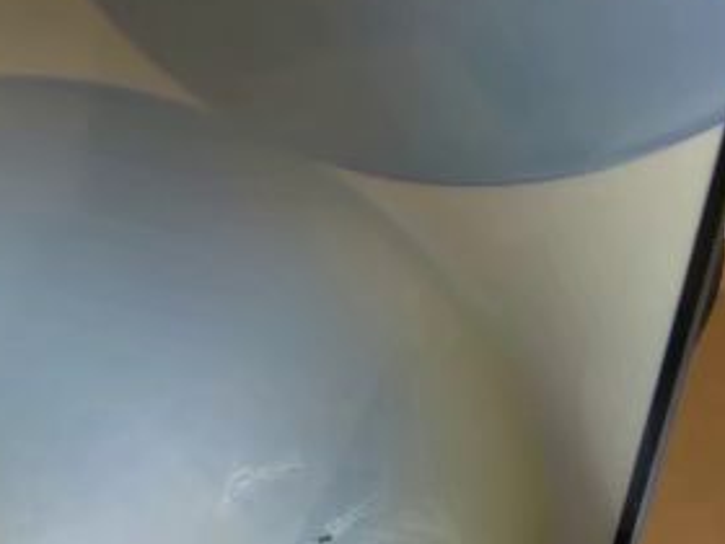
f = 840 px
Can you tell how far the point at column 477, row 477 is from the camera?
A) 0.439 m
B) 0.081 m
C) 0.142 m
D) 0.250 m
B)
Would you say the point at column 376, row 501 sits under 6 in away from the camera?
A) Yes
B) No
A)
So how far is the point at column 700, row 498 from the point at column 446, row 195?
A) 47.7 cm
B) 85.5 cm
B)
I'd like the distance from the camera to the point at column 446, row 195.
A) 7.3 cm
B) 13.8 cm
A)
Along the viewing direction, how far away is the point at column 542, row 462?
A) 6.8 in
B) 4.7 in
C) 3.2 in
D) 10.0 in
C)
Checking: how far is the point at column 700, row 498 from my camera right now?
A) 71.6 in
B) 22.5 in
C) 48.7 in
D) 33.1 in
D)
